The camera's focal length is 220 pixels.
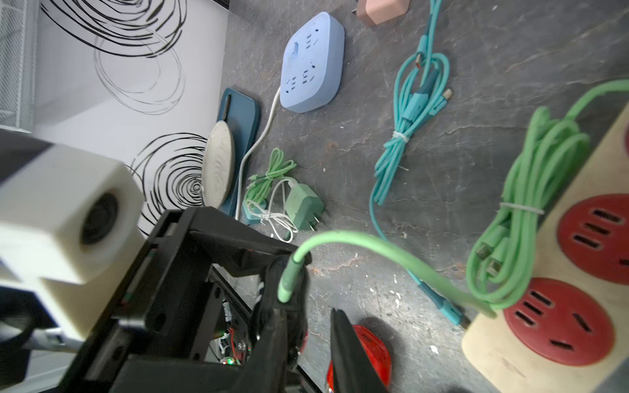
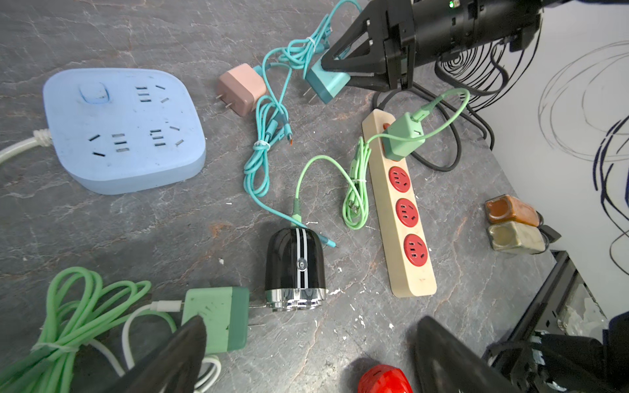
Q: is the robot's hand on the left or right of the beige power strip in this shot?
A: left
